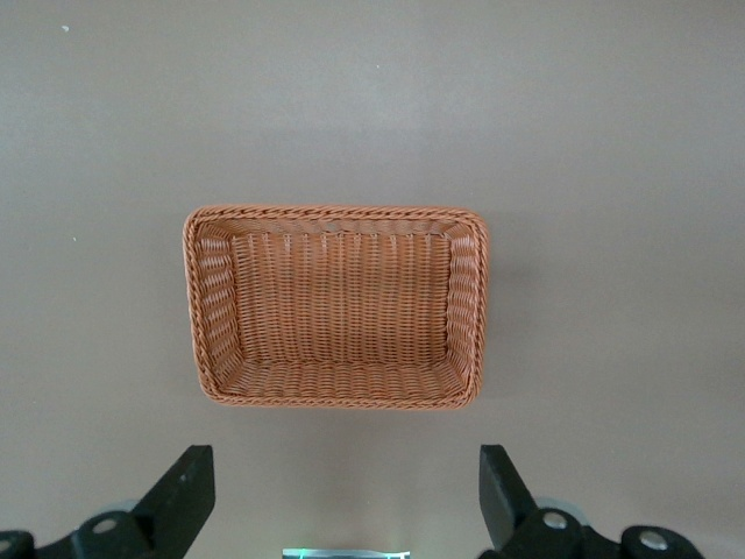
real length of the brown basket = 33.7 cm
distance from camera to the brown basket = 57.7 cm
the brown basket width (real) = 23.6 cm
